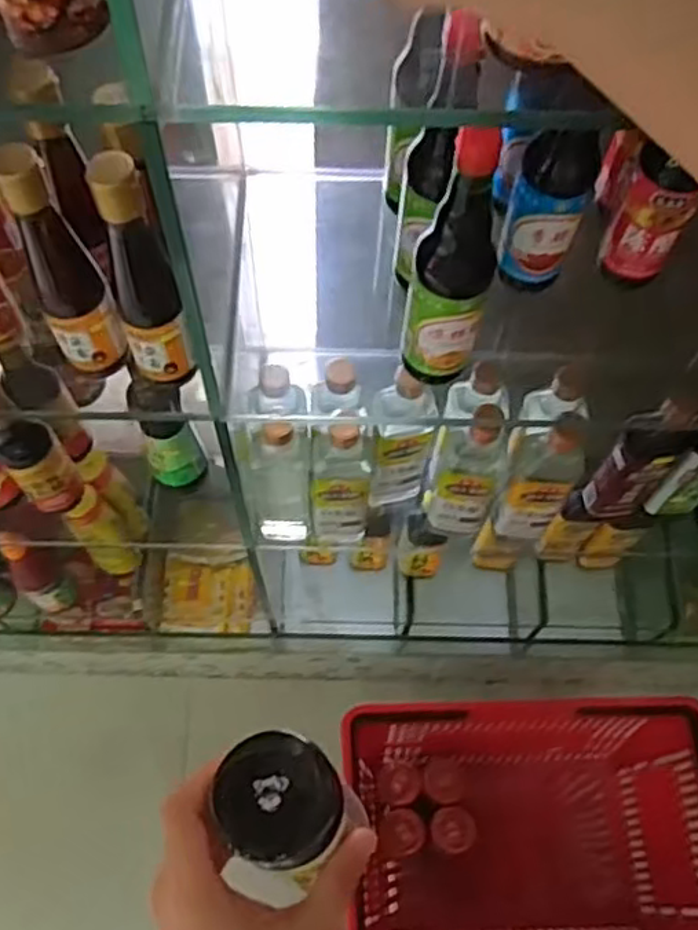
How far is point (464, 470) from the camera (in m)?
0.861
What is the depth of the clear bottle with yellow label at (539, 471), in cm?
87.6
